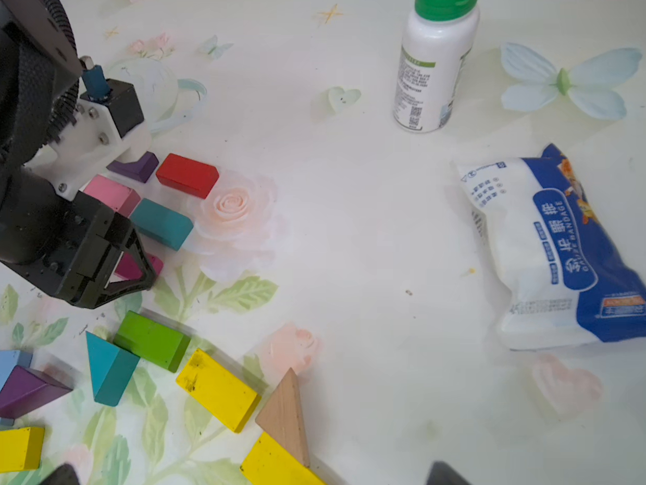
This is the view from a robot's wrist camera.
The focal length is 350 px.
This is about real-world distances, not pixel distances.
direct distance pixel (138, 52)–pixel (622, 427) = 59.8cm.
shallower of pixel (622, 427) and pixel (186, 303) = Pixel (622, 427).
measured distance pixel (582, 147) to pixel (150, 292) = 37.4cm.
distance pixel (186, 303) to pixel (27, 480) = 18.0cm.
